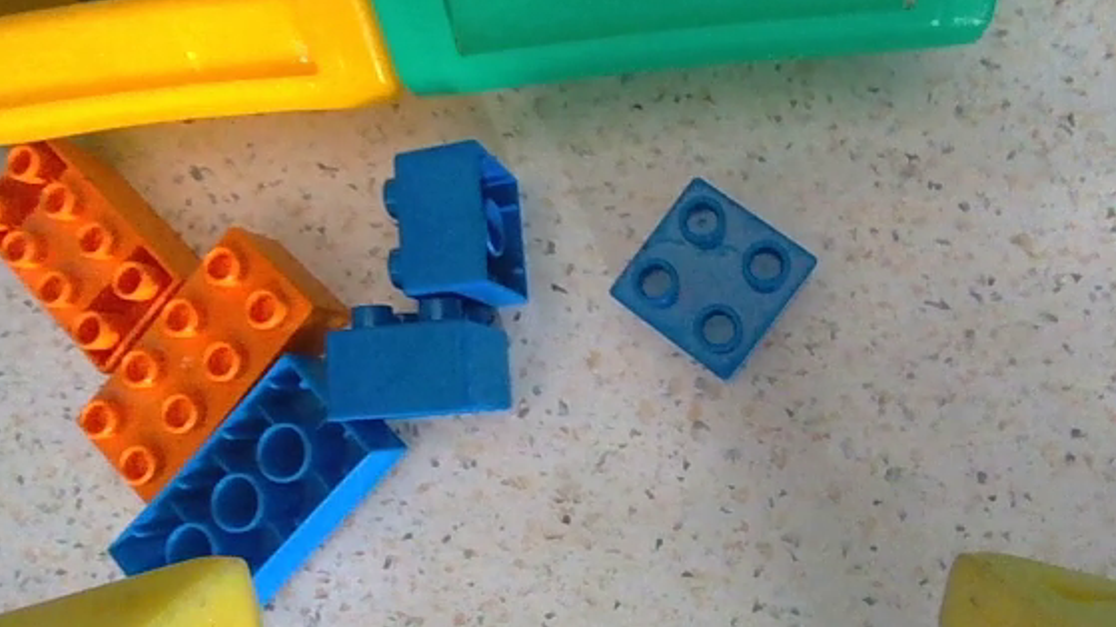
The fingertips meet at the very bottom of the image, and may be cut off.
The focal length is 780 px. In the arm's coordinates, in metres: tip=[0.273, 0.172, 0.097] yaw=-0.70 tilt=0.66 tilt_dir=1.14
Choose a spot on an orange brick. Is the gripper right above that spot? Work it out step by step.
Orange brick: at (194, 350)
Spot straight below the gripper: (675, 523)
Error right in the picture ≈ -0.110 m
Error up in the picture ≈ 0.041 m
Picture right, in the arm's axes = (cos(yaw), sin(yaw)) = (cos(-0.70), sin(-0.70)) = (0.765, -0.644)
Picture up, in the arm's axes = (-sin(yaw), cos(yaw)) = (0.644, 0.765)
Move = error right · picture right + error up · picture up = -0.110 · (0.765, -0.644) + 0.041 · (0.644, 0.765) = (-0.058, 0.102) m
Target = tip + move = (0.273, 0.172) + (-0.058, 0.102) = (0.215, 0.274) m
Length of the move = √((-0.058)² + 0.102²) = 0.117 m
Lined up (within 0.02 m)? 0.117 ≥ 0.02, so no
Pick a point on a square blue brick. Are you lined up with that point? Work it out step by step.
Square blue brick: at (713, 274)
Spot straight below the gripper: (675, 523)
Error right in the picture ≈ 0.012 m
Error up in the picture ≈ 0.052 m
Picture right, in the arm's axes = (cos(yaw), sin(yaw)) = (cos(-0.70), sin(-0.70)) = (0.765, -0.644)
Picture up, in the arm's axes = (-sin(yaw), cos(yaw)) = (0.644, 0.765)
Move = error right · picture right + error up · picture up = 0.012 · (0.765, -0.644) + 0.052 · (0.644, 0.765) = (0.043, 0.032) m
Target = tip + move = (0.273, 0.172) + (0.043, 0.032) = (0.316, 0.204) m
Length of the move = √(0.043² + 0.032²) = 0.054 m
Lined up (within 0.02 m)? 0.054 ≥ 0.02, so no
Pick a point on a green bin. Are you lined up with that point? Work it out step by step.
Green bin: at (703, 0)
Spot straight below the gripper: (675, 523)
Error right in the picture ≈ 0.014 m
Error up in the picture ≈ 0.102 m
Picture right, in the arm's axes = (cos(yaw), sin(yaw)) = (cos(-0.70), sin(-0.70)) = (0.765, -0.644)
Picture up, in the arm's axes = (-sin(yaw), cos(yaw)) = (0.644, 0.765)
Move = error right · picture right + error up · picture up = 0.014 · (0.765, -0.644) + 0.102 · (0.644, 0.765) = (0.076, 0.069) m
Target = tip + move = (0.273, 0.172) + (0.076, 0.069) = (0.349, 0.241) m
Length of the move = √(0.076² + 0.069²) = 0.103 m
Lined up (within 0.02 m)? 0.103 ≥ 0.02, so no
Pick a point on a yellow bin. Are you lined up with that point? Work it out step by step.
Yellow bin: at (144, 60)
Spot straight below the gripper: (675, 523)
Error right in the picture ≈ -0.111 m
Error up in the picture ≈ 0.104 m
Picture right, in the arm's axes = (cos(yaw), sin(yaw)) = (cos(-0.70), sin(-0.70)) = (0.765, -0.644)
Picture up, in the arm's axes = (-sin(yaw), cos(yaw)) = (0.644, 0.765)
Move = error right · picture right + error up · picture up = -0.111 · (0.765, -0.644) + 0.104 · (0.644, 0.765) = (-0.018, 0.151) m
Target = tip + move = (0.273, 0.172) + (-0.018, 0.151) = (0.255, 0.323) m
Length of the move = √((-0.018)² + 0.151²) = 0.152 m
Lined up (within 0.02 m)? 0.152 ≥ 0.02, so no
